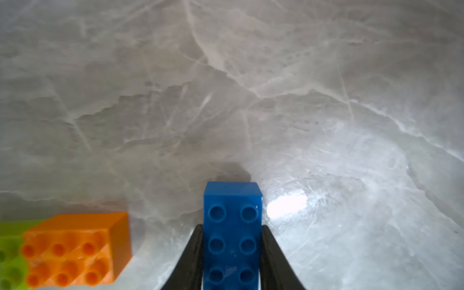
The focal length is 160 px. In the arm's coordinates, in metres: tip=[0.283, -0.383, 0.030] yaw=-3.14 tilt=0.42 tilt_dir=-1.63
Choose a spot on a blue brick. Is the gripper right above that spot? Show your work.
Blue brick: at (232, 238)
Where the gripper would land: (231, 235)
Error right in the image ≈ 0.000 m
Error up in the image ≈ 0.004 m
Image right, in the arm's axes = (cos(yaw), sin(yaw)) = (cos(-3.14), sin(-3.14)) = (-1.000, -0.002)
Image up, in the arm's axes = (-sin(yaw), cos(yaw)) = (0.002, -1.000)
Move = error right × image right + error up × image up = 0.000 × (-1.000, -0.002) + 0.004 × (0.002, -1.000) = (0.000, -0.004) m
New position = tip + move = (0.283, -0.383) + (0.000, -0.004) = (0.283, -0.387) m
Distance to move = √(0.000² + (-0.004)²) = 0.004 m
Lined up (within 0.02 m)? 0.004 < 0.02, so yes
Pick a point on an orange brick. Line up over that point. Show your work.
Orange brick: at (75, 248)
Where the gripper would land: (231, 235)
Error right in the image ≈ -0.088 m
Error up in the image ≈ -0.005 m
Image right, in the arm's axes = (cos(yaw), sin(yaw)) = (cos(-3.14), sin(-3.14)) = (-1.000, -0.002)
Image up, in the arm's axes = (-sin(yaw), cos(yaw)) = (0.002, -1.000)
Move = error right × image right + error up × image up = -0.088 × (-1.000, -0.002) + (-0.005) × (0.002, -1.000) = (0.088, 0.005) m
New position = tip + move = (0.283, -0.383) + (0.088, 0.005) = (0.371, -0.378) m
Distance to move = √(0.088² + 0.005²) = 0.088 m
Lined up before moving (within 0.02 m)? 0.088 ≥ 0.02, so no
